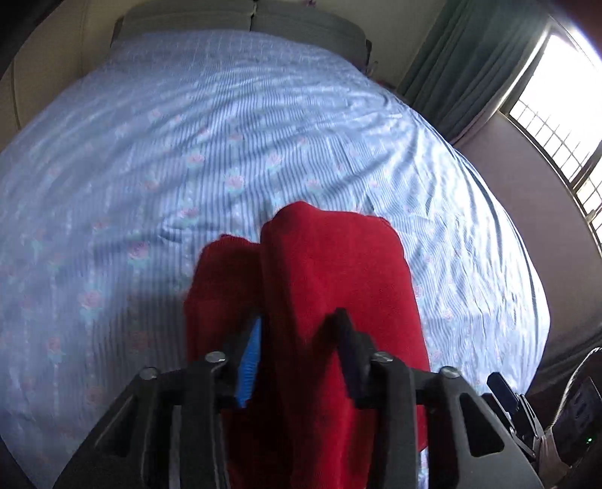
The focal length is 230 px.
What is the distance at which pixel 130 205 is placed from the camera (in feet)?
0.624

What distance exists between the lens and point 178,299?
6.86 inches

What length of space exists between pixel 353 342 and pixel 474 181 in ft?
2.772

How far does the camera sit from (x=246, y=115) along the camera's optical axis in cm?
33.6

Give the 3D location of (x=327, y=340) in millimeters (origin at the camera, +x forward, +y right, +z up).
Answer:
(101, 14, -40)

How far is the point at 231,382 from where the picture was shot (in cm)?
6.4

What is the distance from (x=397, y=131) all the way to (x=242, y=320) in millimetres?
657

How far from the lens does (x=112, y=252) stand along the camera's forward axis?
16.5cm

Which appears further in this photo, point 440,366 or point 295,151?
point 295,151

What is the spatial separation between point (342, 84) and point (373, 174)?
2.103 ft

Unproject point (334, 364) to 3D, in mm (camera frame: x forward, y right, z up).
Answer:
(96, 17, -50)

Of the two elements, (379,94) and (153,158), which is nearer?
(153,158)

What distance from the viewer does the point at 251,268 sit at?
0.133 metres

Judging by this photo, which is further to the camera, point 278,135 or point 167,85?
point 167,85

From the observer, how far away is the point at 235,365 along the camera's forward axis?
2.73 inches

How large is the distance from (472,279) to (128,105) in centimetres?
72.3

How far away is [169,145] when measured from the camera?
25.0 centimetres

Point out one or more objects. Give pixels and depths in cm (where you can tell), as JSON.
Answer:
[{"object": "garment", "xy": [335, 286], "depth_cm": 12.0}, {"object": "window", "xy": [557, 97]}]
